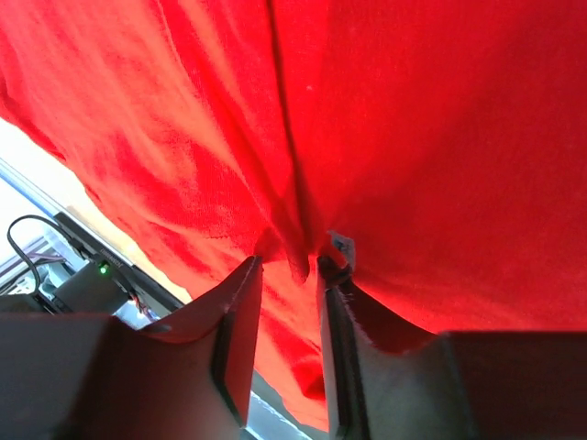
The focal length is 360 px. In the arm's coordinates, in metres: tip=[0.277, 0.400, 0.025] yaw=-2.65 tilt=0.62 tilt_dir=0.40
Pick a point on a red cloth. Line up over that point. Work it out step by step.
Red cloth: pixel (233, 130)
Where the gripper would land: (289, 261)
Offset right in the picture ~ -0.019 m
Offset up in the picture ~ 0.057 m
Picture right, in the arm's axes = (cos(yaw), sin(yaw)) = (cos(-2.65), sin(-2.65)) = (-0.882, -0.472)
Picture up, in the arm's axes = (-sin(yaw), cos(yaw)) = (0.472, -0.882)
Move = offset right * picture right + offset up * picture up = -0.019 * (-0.882, -0.472) + 0.057 * (0.472, -0.882) = (0.044, -0.041) m
New position = tip + move = (0.277, 0.400) + (0.044, -0.041) = (0.321, 0.359) m
Length of the move = sqrt(0.044**2 + (-0.041)**2) = 0.060 m
Lined up before moving (within 0.02 m)? 0.060 >= 0.02, so no
